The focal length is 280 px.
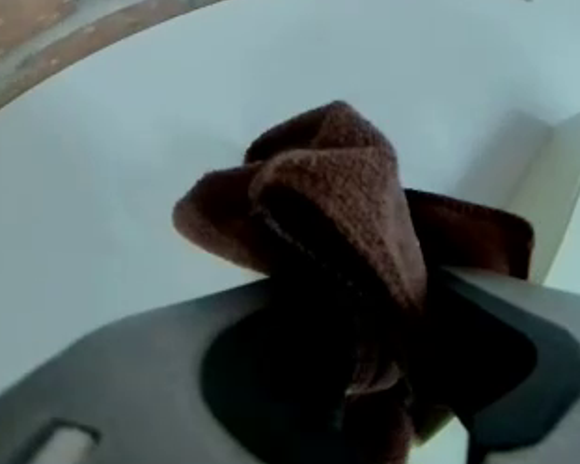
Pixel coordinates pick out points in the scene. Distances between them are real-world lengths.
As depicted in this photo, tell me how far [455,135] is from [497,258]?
0.107 m

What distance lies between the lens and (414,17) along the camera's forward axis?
16.0 cm

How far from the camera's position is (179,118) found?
0.150m

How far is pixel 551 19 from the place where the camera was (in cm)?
17.0

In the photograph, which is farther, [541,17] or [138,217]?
[541,17]

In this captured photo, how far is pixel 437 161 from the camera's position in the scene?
0.517 feet

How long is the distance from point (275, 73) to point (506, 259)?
0.156 meters

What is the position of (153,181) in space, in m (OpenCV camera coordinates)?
(-0.071, -0.022, 0.148)

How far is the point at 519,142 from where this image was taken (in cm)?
16.0

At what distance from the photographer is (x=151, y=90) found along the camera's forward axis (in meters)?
0.149

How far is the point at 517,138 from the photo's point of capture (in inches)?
6.31

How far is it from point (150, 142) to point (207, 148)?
3.2 centimetres

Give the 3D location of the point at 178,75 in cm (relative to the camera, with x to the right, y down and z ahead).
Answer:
(-7.0, -8.4, 15.0)

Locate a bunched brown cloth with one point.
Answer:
[336,207]

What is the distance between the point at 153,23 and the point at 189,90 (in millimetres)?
61

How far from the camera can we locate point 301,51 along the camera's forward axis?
155 millimetres

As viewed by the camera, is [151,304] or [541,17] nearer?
[151,304]
